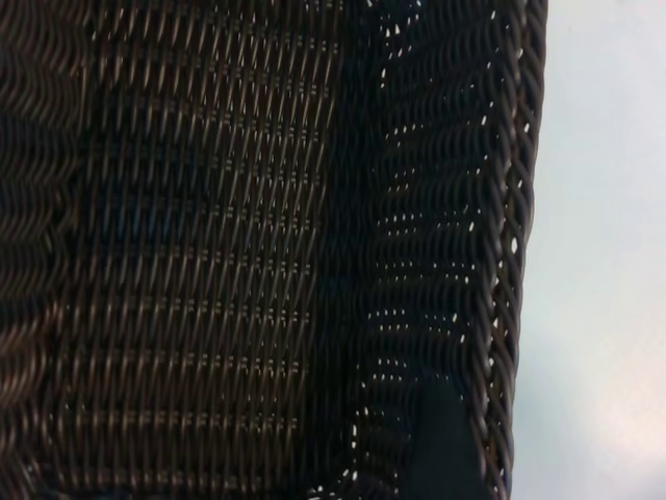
Prompt: In the actual world, the spot at (577, 56) is how far from the spot at (162, 32)? Reply in plain English.
Response: Estimated: 17 cm.

Prompt: Checking: how far is the spot at (159, 293) from my camera right now? Reply in plain English.
Response: The spot at (159, 293) sits about 16 cm away.

Prompt: I want to know how far the spot at (162, 32) is from the camera. Reply in plain English.
Response: Approximately 17 cm.

Prompt: How far is it from the spot at (306, 380) over to the spot at (349, 219)? Reply in plain English.
Response: Somewhere around 6 cm.

Prompt: Say whether the spot at (577, 56) sits closer to the lens than the spot at (306, 380) does. Reply YES or NO.
Response: NO

Prompt: Depth estimate for the spot at (151, 229), please. Reply in plain English.
Response: 16 cm or so.

